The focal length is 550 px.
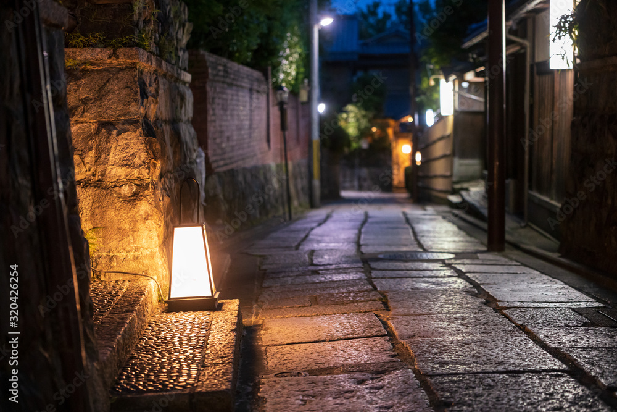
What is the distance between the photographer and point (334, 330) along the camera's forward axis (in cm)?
432

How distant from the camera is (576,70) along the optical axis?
6.45 m

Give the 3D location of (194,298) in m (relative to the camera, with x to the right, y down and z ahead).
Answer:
(-0.88, 0.71, 4.25)

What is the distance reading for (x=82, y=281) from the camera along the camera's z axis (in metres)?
2.84

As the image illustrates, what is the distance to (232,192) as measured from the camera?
35.9ft

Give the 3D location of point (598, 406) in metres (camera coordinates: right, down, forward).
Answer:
(1.52, 1.05, 2.89)

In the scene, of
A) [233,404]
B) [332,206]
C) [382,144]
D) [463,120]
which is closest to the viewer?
[233,404]

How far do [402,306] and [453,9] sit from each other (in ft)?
56.5

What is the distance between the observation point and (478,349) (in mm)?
3775

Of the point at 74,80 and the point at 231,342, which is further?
the point at 74,80

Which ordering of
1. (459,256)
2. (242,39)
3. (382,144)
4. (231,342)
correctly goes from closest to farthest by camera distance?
(231,342), (459,256), (242,39), (382,144)

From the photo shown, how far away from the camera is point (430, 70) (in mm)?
21859

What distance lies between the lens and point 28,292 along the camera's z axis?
2.50 metres

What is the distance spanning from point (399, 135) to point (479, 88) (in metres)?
18.9

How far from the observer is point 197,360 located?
3318 mm

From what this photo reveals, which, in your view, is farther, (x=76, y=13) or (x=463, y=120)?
(x=463, y=120)

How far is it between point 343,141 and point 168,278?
26101 millimetres

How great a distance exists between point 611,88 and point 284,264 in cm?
424

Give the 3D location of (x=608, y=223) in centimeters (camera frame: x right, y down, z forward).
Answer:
(315, 18, 580)

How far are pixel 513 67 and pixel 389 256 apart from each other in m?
6.96

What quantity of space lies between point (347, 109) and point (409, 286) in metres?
28.1

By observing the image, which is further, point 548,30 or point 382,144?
point 382,144

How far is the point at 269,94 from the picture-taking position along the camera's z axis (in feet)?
49.9
